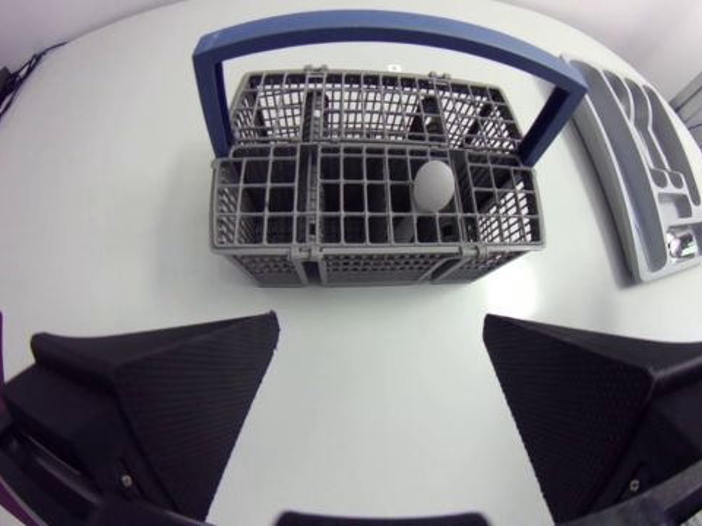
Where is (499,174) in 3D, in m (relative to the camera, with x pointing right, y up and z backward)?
(0.107, 0.064, -0.218)

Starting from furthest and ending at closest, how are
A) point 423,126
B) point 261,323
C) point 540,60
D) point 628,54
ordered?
point 628,54, point 423,126, point 540,60, point 261,323

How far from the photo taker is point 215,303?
29.2 cm

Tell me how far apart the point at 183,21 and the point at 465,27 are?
1.773ft

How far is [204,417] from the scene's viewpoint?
67 millimetres

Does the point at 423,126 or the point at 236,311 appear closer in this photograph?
the point at 423,126

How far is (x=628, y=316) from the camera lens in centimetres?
30.9

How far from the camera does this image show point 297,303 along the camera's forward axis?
0.30 metres

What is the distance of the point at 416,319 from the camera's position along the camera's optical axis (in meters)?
0.30

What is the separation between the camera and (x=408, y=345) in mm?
293

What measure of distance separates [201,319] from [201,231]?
87mm

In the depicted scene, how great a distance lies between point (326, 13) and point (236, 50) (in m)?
0.04

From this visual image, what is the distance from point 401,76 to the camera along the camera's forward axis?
0.23 metres

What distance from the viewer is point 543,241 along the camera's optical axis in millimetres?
197

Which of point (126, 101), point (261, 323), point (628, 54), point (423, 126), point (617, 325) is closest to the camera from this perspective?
point (261, 323)

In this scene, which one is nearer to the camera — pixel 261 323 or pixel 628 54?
pixel 261 323

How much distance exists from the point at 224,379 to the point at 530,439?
0.272 feet

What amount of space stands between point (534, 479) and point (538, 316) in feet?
0.61

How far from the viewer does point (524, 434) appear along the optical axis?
0.08 meters

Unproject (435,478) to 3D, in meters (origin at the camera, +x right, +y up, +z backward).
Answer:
(0.073, -0.206, -0.258)

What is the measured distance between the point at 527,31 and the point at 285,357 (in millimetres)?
670

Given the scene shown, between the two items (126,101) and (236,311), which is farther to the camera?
(126,101)

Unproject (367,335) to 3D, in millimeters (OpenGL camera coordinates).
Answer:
(14, -65, -294)
